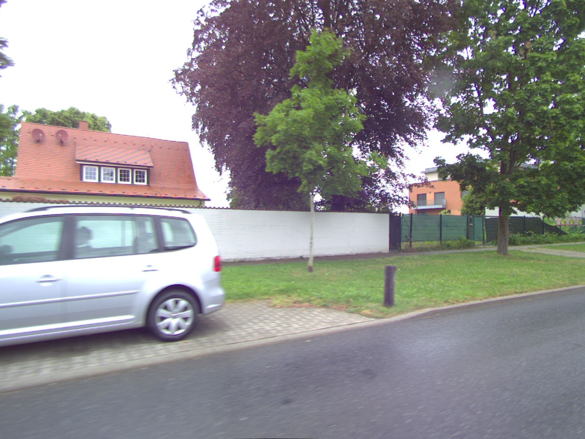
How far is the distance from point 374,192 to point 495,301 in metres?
9.16

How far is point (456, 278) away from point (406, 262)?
3425 mm

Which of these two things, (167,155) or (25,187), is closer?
(25,187)

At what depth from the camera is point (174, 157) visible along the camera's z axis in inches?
1208

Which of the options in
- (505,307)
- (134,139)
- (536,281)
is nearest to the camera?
(505,307)

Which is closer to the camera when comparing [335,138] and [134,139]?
[335,138]

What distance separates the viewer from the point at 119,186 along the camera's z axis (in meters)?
25.4

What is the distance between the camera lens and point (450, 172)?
1700 centimetres

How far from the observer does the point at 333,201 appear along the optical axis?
51.7ft

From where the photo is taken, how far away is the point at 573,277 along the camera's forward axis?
32.6 feet

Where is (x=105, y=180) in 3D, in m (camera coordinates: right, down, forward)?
(-13.86, -2.79, 26.22)

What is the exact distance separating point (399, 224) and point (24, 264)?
17.6 m

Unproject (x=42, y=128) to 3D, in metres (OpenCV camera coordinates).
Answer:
(-18.71, -6.50, 26.24)

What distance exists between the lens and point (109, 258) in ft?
13.4

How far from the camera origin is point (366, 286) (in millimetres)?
7715

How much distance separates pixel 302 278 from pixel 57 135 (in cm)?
2534

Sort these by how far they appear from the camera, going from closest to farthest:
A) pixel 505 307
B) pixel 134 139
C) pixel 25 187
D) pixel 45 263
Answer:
pixel 45 263 < pixel 505 307 < pixel 25 187 < pixel 134 139

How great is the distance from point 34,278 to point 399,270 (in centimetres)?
911

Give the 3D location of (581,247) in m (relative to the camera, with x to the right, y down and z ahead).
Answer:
(16.08, 1.49, 20.72)

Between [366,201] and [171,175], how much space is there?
59.9ft

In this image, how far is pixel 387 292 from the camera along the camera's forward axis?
21.0ft

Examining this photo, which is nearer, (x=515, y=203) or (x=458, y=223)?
(x=515, y=203)

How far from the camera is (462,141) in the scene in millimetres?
16508
